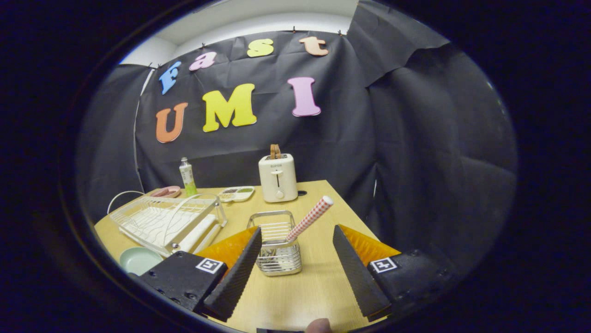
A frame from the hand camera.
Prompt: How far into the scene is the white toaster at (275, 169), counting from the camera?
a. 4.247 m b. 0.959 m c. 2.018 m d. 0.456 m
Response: d

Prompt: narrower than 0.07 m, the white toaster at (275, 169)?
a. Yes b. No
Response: b

